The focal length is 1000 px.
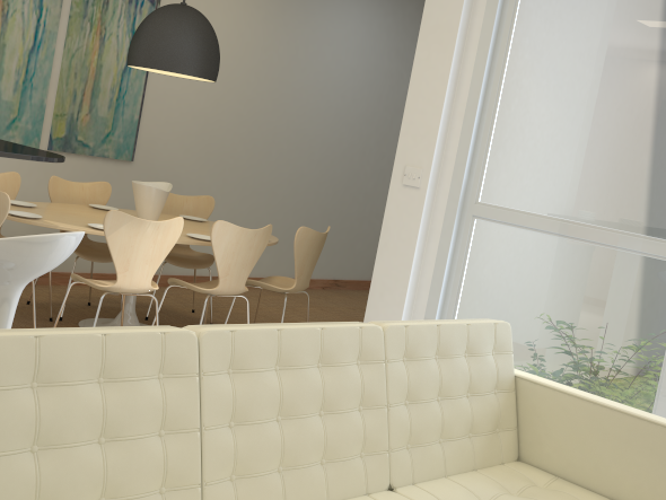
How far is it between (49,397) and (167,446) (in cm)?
37

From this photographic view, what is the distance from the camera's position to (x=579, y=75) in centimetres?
524

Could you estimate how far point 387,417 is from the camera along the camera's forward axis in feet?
10.1

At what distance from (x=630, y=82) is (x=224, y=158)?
436cm

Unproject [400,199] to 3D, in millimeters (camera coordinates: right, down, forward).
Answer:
(377, -290, 5726)

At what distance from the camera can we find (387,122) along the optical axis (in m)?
10.4

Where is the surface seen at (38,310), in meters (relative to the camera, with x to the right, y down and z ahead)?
(-1.98, 0.41, 6.60)

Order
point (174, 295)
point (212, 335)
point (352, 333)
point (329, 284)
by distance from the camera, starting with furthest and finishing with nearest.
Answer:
point (329, 284), point (174, 295), point (352, 333), point (212, 335)

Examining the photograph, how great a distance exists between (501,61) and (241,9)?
3.57 metres

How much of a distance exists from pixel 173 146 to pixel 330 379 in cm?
563

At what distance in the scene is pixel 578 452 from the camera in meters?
3.55

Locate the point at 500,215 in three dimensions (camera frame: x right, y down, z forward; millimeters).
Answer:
(897, -191, 5486)

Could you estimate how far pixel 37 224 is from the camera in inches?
216

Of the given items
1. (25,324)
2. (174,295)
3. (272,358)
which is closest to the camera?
(272,358)

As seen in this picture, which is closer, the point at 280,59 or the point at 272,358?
the point at 272,358

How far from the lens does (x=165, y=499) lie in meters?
2.39

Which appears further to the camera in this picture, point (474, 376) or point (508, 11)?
point (508, 11)

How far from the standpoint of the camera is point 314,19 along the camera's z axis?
30.2ft

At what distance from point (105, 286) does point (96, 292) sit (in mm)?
2353

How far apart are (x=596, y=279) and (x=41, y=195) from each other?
13.6 ft

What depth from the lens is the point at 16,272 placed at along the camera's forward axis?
313cm

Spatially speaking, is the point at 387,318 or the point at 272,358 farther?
the point at 387,318

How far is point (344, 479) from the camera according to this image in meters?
2.91
